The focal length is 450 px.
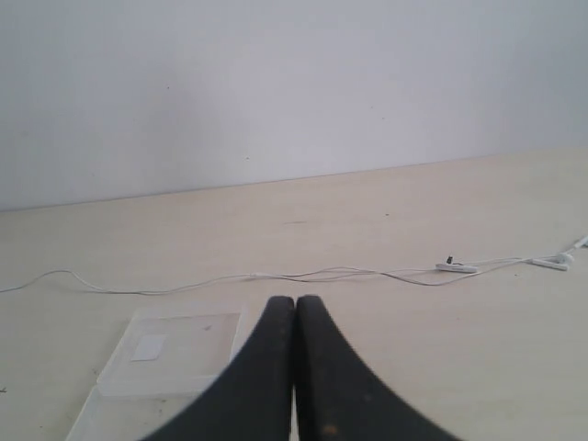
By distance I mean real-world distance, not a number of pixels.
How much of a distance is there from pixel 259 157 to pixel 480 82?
0.332 m

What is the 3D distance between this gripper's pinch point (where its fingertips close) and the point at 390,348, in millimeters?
278

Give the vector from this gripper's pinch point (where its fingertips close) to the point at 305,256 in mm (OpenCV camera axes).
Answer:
(13, 27, 391)

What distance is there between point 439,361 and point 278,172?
1.366ft

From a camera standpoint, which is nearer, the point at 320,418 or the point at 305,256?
the point at 320,418

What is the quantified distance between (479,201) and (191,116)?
41.3 centimetres

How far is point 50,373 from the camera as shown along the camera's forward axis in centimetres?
40.1

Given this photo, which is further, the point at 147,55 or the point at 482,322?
the point at 147,55

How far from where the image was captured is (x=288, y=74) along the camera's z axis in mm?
631

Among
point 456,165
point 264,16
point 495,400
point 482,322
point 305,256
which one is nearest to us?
point 495,400

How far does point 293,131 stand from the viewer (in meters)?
0.673

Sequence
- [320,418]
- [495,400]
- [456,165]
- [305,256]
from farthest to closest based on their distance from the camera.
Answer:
1. [456,165]
2. [305,256]
3. [495,400]
4. [320,418]

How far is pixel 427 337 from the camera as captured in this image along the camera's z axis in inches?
14.92

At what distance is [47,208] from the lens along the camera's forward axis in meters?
0.739

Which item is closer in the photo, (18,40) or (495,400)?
(495,400)

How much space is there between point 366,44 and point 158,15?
0.276 meters

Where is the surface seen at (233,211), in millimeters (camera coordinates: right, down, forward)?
(-83, 12, 636)

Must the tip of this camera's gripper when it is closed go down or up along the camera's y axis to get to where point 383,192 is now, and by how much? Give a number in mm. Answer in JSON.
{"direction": "up", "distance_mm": 48}

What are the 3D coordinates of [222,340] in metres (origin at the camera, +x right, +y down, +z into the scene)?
(-0.063, 0.124, 0.409)

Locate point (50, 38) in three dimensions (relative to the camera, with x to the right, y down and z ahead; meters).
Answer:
(-0.326, -0.223, 0.617)

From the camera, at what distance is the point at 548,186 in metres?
0.583

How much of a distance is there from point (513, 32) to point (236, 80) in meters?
0.372

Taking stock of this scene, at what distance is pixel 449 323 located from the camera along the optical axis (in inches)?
15.33

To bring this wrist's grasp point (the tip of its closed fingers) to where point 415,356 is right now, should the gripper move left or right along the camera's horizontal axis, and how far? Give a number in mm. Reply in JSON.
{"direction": "right", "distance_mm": 96}

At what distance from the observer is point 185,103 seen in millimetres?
656

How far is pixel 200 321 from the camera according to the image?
43.6 centimetres

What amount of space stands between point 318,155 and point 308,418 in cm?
62.0
